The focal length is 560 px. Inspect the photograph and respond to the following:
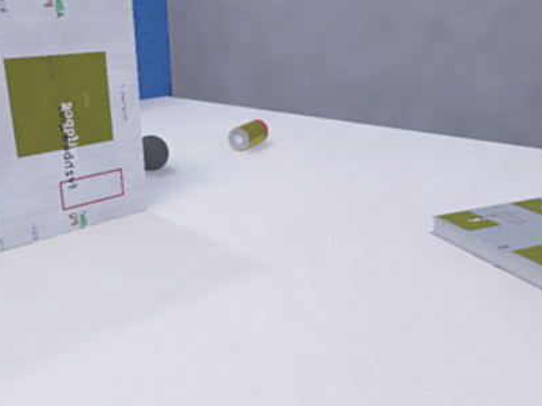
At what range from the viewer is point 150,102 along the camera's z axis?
1178mm

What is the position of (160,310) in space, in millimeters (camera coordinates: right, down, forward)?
(-70, 68, 355)

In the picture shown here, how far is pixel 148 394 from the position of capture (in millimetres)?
277

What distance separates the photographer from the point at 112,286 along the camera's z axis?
1.266ft

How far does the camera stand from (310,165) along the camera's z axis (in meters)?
0.685

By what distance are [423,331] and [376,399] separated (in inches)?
2.85

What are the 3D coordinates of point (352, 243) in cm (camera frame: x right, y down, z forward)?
(6.5, 3.2, 45.9)

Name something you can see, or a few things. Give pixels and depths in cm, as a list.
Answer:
- box (28,95): 42.7 cm
- ball (154,152): 64.3 cm
- battery (248,134): 74.3 cm

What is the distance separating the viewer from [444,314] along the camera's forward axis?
354mm

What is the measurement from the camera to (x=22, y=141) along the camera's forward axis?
0.431m

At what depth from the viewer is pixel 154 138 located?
649mm

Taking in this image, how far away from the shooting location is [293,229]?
48.6cm
